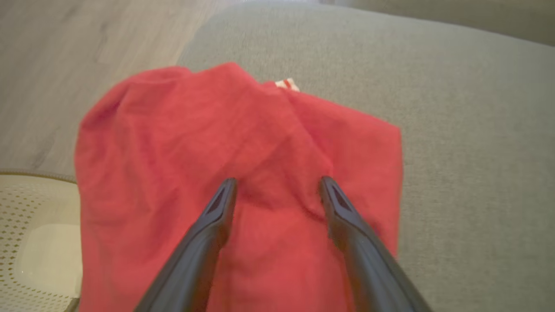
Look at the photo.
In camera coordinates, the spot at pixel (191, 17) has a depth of 777 millimetres.
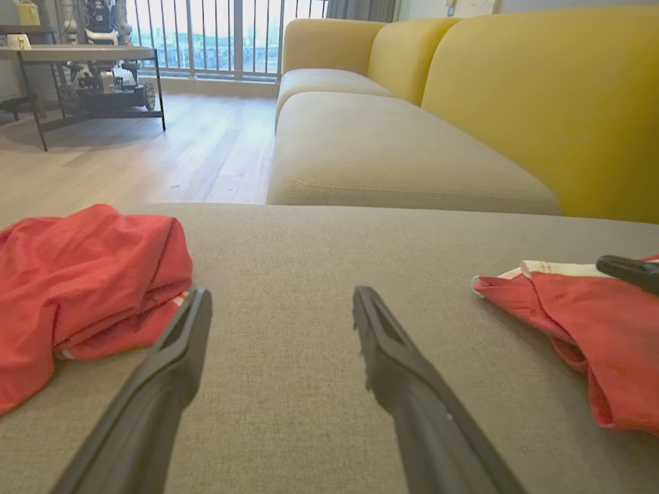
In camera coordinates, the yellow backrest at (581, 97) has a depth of 743 millimetres.
